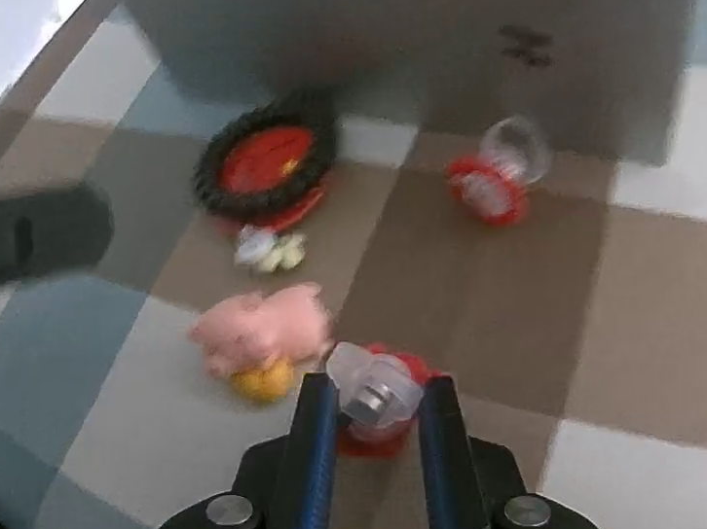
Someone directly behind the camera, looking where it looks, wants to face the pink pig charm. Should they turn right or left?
Left.
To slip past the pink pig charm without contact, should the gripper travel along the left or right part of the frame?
Right.
